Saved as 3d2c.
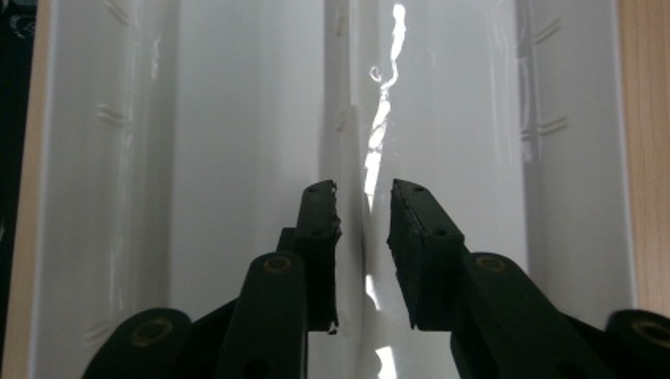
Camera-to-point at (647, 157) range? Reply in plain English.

In this image, the depth of the point at (647, 157) is roughly 25.8 cm.

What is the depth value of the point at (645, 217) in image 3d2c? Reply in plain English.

The distance from the camera to the point at (645, 217) in image 3d2c is 25.4 cm.

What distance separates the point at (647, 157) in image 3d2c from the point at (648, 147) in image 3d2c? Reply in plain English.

The distance separating the point at (647, 157) in image 3d2c and the point at (648, 147) in image 3d2c is roughly 0.8 cm.

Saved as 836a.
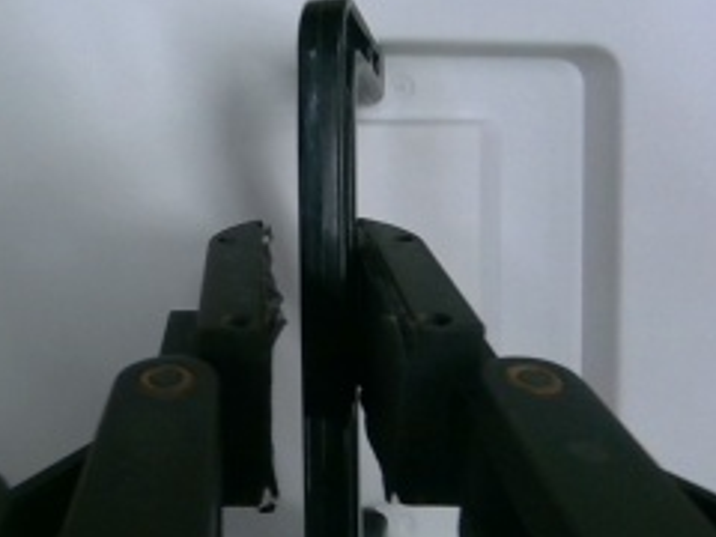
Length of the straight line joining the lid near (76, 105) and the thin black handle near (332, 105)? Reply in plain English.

As the crow flies, the lid near (76, 105) to the thin black handle near (332, 105) is 7.9 cm.

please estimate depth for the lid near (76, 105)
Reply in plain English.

The camera is separated from the lid near (76, 105) by 13.7 cm.

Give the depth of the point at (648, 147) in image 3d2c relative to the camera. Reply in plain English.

The estimated depth of the point at (648, 147) in image 3d2c from the camera is 25.9 cm.

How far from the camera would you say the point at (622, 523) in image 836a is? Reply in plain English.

The camera's distance to the point at (622, 523) in image 836a comes out to 5.7 cm.

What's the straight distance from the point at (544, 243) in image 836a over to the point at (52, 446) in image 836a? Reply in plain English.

The estimated distance from the point at (52, 446) in image 836a to the point at (544, 243) in image 836a is 13.0 cm.

